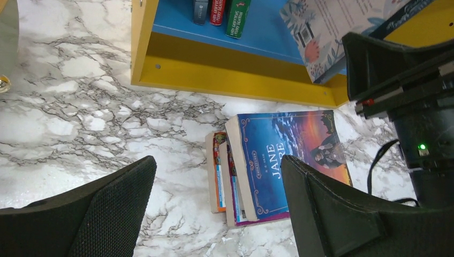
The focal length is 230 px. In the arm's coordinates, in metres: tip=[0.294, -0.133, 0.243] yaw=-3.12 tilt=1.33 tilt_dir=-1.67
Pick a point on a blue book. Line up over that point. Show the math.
Blue book: pixel (267, 136)
Spot straight below the gripper: (153, 204)
Gap right in the picture ~ 0.135 m
Gap up in the picture ~ 0.092 m
Picture right, in the arm's axes = (cos(yaw), sin(yaw)) = (cos(-3.12), sin(-3.12)) = (-1.000, -0.022)
Picture up, in the arm's axes = (-sin(yaw), cos(yaw)) = (0.022, -1.000)
Move = gap right * picture right + gap up * picture up = 0.135 * (-1.000, -0.022) + 0.092 * (0.022, -1.000) = (-0.133, -0.095) m
Goal = tip + move = (0.294, -0.133) + (-0.133, -0.095) = (0.161, -0.228) m
Length of the move = sqrt((-0.133)**2 + (-0.095)**2) = 0.163 m
Lined up to begin with (within 0.02 m)? 0.163 >= 0.02, so no
